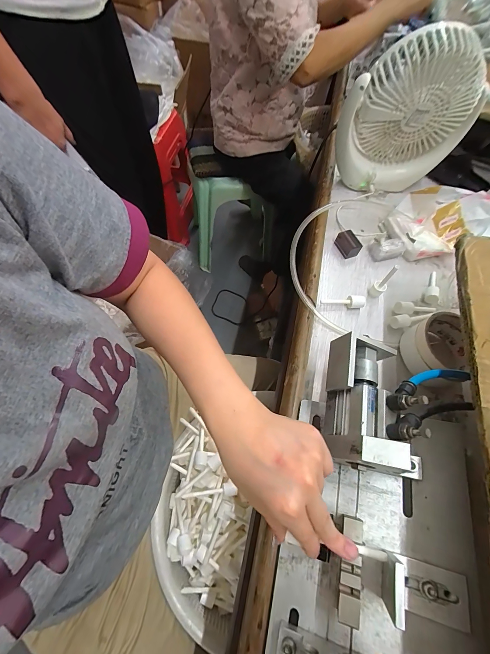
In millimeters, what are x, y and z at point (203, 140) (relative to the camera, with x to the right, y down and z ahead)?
(-147, -655, 992)

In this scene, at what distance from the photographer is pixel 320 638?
0.754 feet

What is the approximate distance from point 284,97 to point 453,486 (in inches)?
36.23

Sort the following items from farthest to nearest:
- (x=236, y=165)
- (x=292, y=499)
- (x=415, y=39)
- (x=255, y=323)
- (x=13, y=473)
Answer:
(x=255, y=323) → (x=236, y=165) → (x=415, y=39) → (x=292, y=499) → (x=13, y=473)

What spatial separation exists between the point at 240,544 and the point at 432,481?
29.1 centimetres

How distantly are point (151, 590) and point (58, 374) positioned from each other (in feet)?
1.25

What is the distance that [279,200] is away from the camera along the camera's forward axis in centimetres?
97.7

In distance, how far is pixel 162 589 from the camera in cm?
38.3

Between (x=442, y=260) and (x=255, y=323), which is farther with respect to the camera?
(x=255, y=323)

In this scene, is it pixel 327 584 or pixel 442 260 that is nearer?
pixel 327 584

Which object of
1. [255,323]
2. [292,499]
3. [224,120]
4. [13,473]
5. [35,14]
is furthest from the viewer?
[255,323]

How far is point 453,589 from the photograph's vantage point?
220mm

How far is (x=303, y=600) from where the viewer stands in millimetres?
246

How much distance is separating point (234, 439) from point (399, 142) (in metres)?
0.53

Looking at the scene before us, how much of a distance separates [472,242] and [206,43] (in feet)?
5.16

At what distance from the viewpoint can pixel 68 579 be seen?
250mm

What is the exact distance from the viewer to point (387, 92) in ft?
1.34

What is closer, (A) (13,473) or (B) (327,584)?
(A) (13,473)

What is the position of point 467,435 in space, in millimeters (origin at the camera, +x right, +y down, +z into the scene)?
(229, 112, 285)

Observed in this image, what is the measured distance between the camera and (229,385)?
9.72 inches

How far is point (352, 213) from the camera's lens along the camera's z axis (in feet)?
1.65

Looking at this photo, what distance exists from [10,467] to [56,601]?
197 mm

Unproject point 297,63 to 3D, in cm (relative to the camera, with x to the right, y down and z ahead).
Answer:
(10.4, -52.0, 55.7)
